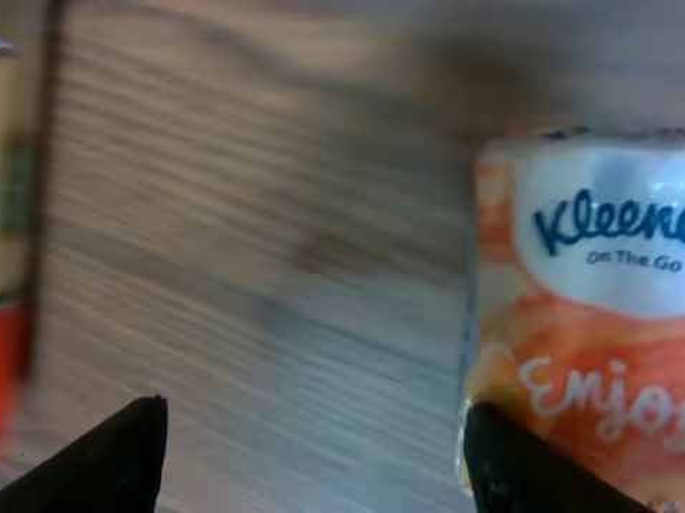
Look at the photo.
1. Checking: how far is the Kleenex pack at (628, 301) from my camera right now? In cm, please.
about 8.7 cm
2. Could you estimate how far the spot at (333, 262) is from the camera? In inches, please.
about 4.9 in
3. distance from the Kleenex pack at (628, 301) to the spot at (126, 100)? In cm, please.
about 13.3 cm
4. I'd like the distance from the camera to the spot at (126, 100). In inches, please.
about 5.1 in
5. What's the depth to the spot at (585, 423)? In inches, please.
about 3.5 in
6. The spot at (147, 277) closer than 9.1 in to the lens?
yes
